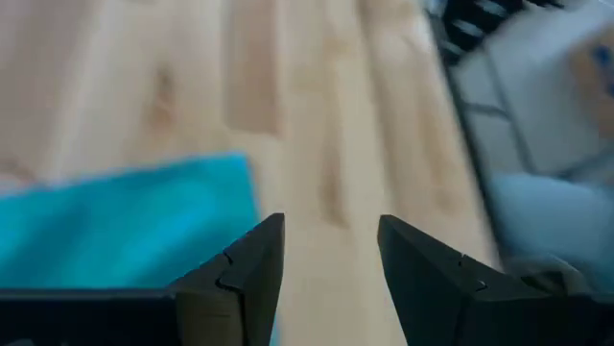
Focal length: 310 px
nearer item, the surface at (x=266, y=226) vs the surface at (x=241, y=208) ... The surface at (x=266, y=226).
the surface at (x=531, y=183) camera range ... 11.7 inches.
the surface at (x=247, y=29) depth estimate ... 8.5 inches.
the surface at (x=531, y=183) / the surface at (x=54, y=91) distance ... 14.7 inches.
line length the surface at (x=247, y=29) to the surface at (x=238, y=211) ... 5.1 inches.
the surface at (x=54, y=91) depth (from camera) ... 6.1 inches.
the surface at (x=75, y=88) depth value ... 6.3 inches.
